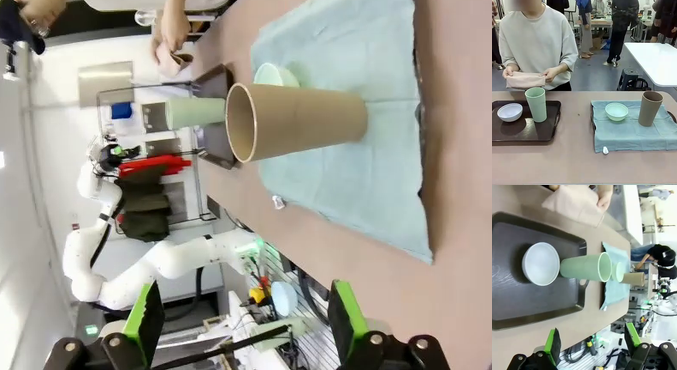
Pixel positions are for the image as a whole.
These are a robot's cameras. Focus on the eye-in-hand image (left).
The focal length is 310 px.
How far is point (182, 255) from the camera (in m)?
1.06
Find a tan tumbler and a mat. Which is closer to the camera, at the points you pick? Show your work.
Tan tumbler: pixel (296, 120), depth ≈ 30.9 cm
Mat: pixel (366, 185), depth ≈ 37.5 cm
Depths: 30.9 < 37.5
Closer to the camera: tan tumbler
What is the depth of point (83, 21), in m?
3.47
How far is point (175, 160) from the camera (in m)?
4.28
